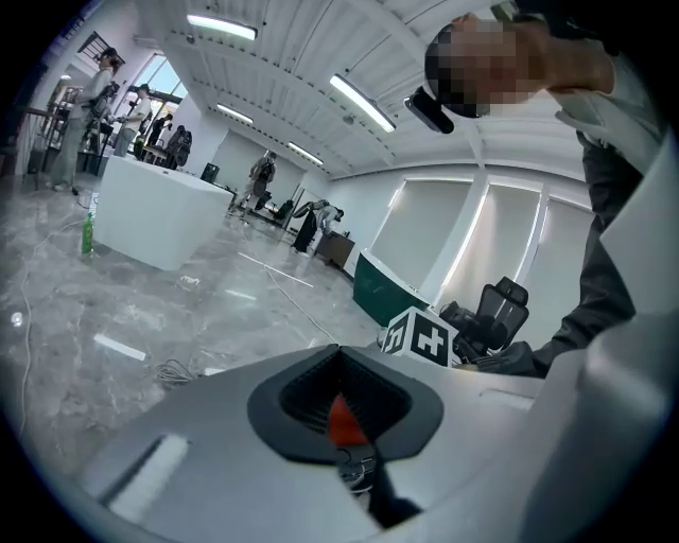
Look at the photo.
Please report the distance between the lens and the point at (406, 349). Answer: 14.1 cm
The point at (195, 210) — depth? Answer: 82.3 cm
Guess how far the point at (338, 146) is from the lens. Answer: 370.9 cm
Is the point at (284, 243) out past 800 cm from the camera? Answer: no
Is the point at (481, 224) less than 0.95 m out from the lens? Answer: no
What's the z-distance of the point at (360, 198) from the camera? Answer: 411.5 cm
